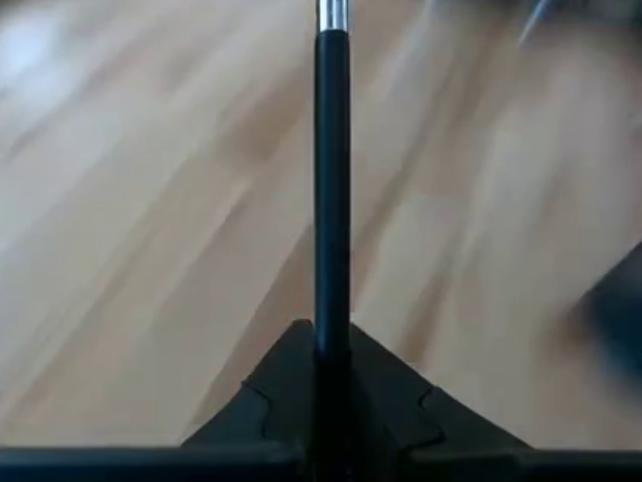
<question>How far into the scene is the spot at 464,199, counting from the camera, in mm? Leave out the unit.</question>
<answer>344</answer>
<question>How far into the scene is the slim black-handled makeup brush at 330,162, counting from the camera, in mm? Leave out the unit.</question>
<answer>94</answer>
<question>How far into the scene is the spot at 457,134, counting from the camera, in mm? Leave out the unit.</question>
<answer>390</answer>
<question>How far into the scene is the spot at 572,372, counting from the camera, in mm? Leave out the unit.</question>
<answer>271</answer>
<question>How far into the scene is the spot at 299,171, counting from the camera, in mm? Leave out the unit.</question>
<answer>330</answer>
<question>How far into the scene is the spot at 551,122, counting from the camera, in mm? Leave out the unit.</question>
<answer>426</answer>
